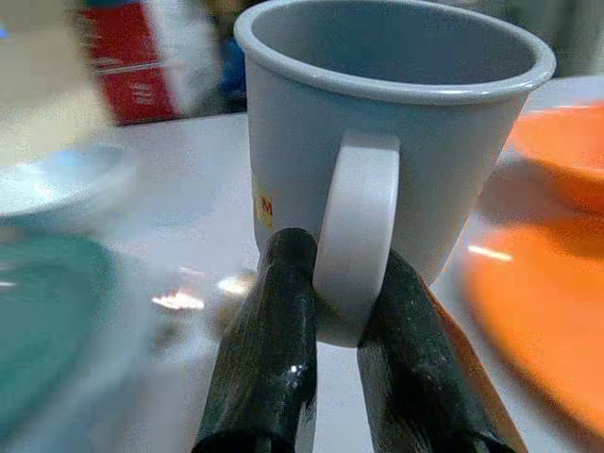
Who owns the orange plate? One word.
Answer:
Unknown
how far between the mug seen at (395,133) and the spot at pixel (435,125)
(Unit: millimeters) Leave out the unit.
Answer:
8
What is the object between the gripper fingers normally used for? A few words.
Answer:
Holding drinks
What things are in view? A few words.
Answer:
Grey mug, orange dishes, green dish, pale dish, red-and-white package, gripper
